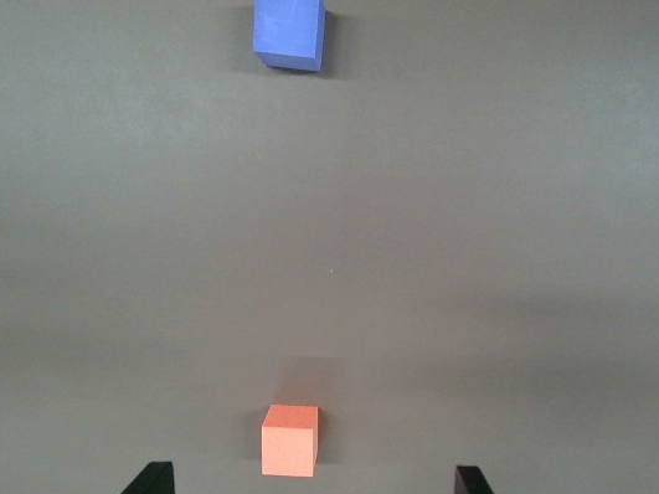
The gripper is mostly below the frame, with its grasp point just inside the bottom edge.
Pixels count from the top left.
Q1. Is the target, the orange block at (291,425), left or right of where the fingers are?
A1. Left.

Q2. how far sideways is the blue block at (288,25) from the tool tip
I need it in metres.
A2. Left: 0.044 metres.

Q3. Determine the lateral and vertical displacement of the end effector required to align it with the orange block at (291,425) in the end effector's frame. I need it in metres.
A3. Left: 0.056 metres, then down: 0.135 metres.

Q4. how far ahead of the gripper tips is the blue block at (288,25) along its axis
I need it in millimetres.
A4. Roughly 313 millimetres.

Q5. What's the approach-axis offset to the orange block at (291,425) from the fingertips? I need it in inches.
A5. Roughly 15.4 inches.

